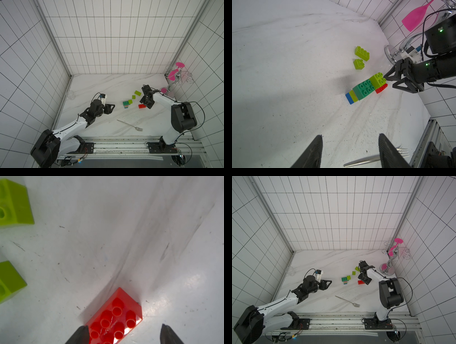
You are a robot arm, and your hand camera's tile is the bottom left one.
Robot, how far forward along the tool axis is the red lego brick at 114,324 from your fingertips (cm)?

1.8

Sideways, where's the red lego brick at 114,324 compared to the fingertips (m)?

left: 0.010

